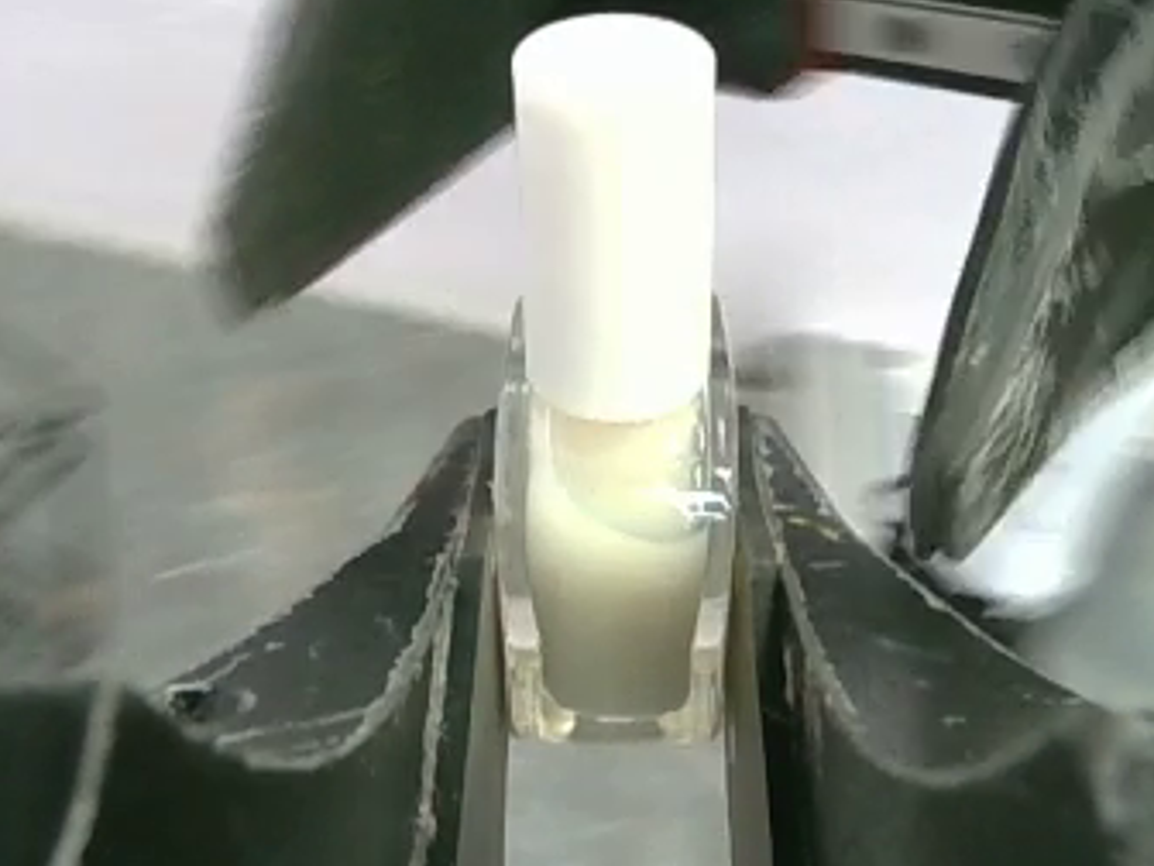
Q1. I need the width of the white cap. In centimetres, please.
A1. 1.5 centimeters.

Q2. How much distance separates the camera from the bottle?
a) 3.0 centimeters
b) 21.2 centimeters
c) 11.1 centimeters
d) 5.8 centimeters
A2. c

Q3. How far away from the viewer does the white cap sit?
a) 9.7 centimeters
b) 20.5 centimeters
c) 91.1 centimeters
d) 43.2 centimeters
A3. a

